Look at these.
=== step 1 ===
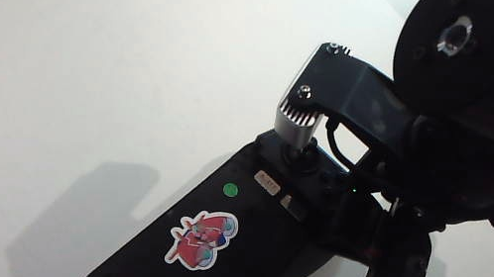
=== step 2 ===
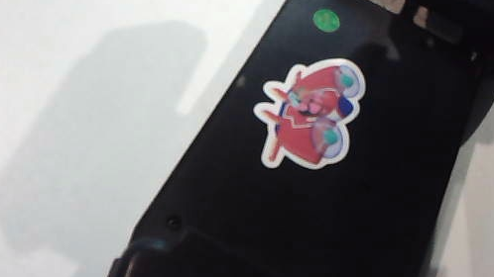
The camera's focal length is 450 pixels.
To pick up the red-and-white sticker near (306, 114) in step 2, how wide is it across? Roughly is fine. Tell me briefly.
It measures about 4 centimeters.

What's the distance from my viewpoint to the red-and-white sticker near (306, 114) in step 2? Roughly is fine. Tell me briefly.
That's 15 centimeters.

